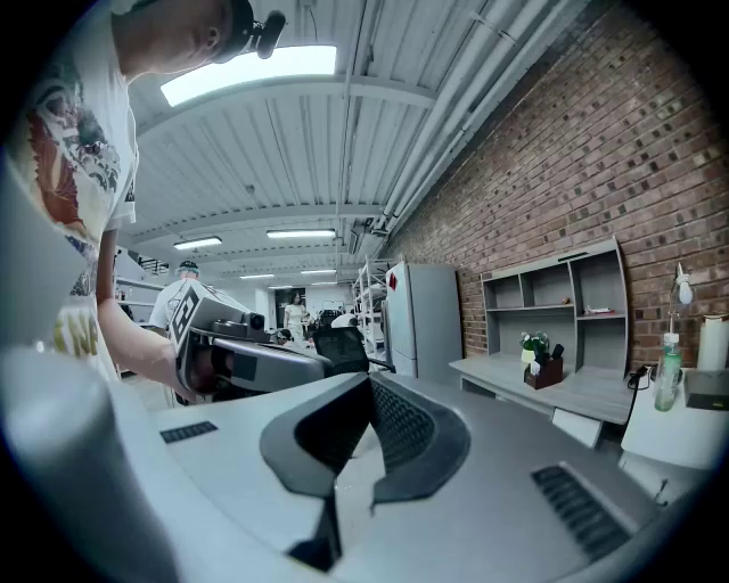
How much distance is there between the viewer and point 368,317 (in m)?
3.07

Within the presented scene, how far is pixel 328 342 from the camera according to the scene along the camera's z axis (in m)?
1.47

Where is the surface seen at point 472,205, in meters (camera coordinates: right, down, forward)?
(0.897, -0.746, 1.308)

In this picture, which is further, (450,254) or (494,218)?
(450,254)

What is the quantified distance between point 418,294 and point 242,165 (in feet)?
8.20

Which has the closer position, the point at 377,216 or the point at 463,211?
the point at 463,211

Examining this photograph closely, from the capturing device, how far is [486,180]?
1095 millimetres

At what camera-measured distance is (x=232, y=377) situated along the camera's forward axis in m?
0.10

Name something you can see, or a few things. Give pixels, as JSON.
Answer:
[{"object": "caddy", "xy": [547, 370]}]

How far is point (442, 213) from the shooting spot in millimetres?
1754

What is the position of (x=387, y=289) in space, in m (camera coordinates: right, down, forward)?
(0.190, -0.003, 1.849)

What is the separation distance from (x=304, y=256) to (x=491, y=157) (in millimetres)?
4038

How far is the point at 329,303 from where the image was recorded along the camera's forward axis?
13.869ft

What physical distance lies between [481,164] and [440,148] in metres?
0.41

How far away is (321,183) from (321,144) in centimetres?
67.6

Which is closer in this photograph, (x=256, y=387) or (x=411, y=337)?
(x=256, y=387)

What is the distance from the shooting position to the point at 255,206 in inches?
92.90

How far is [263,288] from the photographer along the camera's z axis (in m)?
4.22
